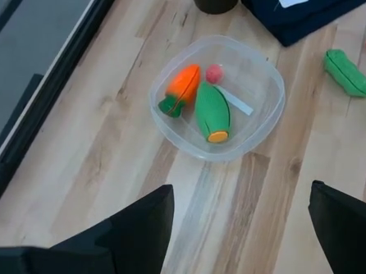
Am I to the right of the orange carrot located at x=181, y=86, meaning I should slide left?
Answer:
Yep
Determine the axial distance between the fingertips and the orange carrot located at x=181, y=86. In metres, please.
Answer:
0.293
